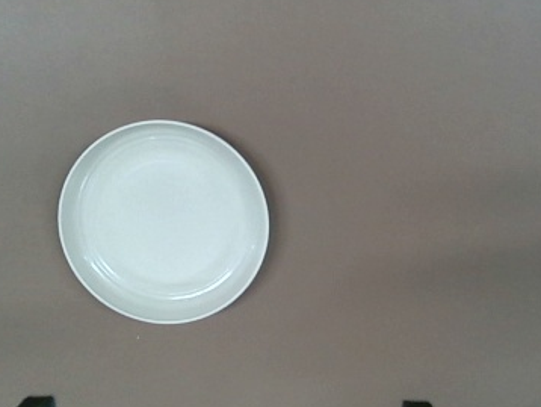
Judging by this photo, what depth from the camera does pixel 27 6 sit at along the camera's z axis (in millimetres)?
529

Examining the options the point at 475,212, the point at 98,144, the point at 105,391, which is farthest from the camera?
the point at 105,391

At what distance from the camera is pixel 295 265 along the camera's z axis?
0.58 m

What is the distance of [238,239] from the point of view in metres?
0.57

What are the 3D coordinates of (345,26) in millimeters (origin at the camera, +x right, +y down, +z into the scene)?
(68, -161, 531)

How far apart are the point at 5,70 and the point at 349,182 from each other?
340 mm

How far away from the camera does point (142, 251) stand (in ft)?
1.89

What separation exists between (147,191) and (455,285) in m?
0.32

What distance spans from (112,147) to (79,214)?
75 mm

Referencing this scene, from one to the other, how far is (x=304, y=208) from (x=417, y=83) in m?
0.16

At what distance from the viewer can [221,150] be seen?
53.8 cm

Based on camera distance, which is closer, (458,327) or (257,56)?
(257,56)

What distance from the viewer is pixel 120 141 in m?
0.54

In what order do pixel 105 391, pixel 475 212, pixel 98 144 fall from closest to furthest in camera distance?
pixel 98 144
pixel 475 212
pixel 105 391

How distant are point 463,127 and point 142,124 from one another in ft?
0.98

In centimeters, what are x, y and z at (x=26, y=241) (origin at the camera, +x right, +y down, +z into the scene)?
(-24.3, 3.7, 58.1)

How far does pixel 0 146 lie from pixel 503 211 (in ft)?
1.61

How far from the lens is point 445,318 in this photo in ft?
1.95

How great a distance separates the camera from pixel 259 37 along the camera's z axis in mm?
533

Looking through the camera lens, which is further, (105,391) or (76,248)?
(105,391)

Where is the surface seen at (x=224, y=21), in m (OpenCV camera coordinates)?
(-0.042, -0.165, 0.531)

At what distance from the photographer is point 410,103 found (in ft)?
1.79
